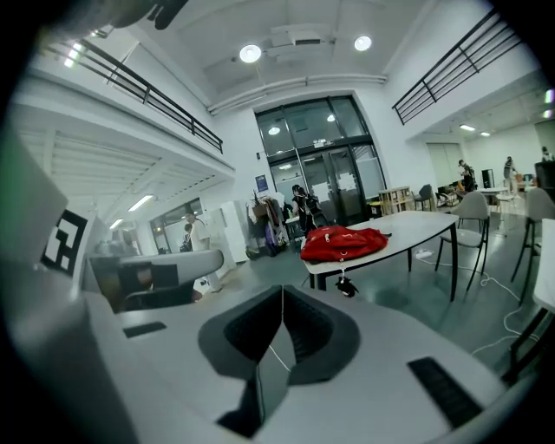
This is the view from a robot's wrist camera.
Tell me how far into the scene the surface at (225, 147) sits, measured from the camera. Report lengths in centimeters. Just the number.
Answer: 351.2
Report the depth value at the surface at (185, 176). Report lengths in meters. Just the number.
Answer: 2.824
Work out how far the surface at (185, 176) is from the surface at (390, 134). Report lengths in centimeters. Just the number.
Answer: 611.3
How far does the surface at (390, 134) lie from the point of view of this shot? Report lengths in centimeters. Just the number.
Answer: 297.6
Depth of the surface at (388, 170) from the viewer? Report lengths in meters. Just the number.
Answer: 3.136
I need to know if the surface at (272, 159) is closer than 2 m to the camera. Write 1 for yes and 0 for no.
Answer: 0
